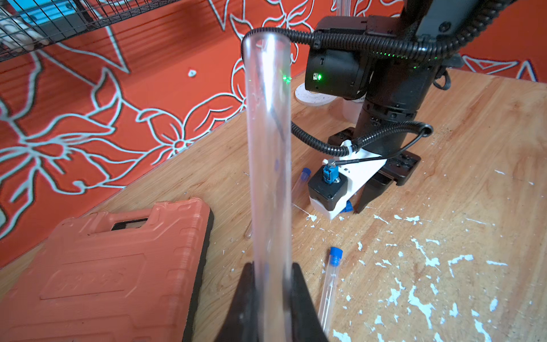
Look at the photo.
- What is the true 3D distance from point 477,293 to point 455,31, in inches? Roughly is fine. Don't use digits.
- Ten inches.
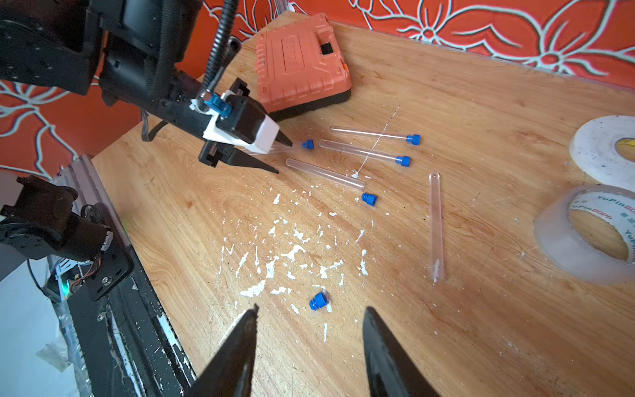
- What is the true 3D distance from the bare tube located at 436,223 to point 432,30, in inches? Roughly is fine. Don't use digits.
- Eighteen inches.
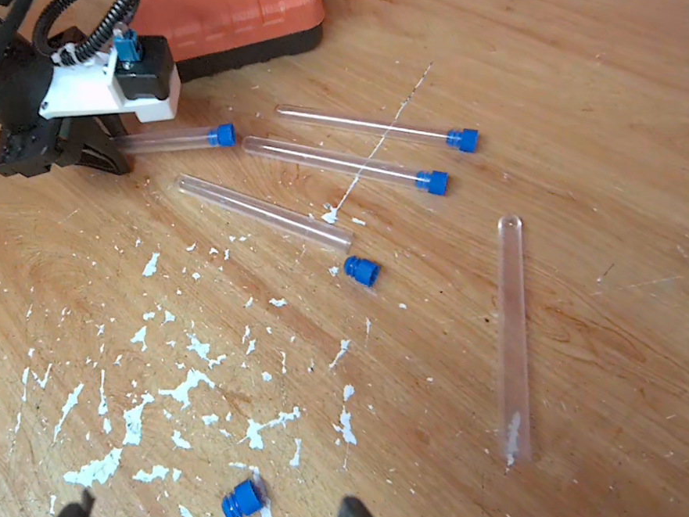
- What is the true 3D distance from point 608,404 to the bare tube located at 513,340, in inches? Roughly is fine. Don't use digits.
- Two inches.
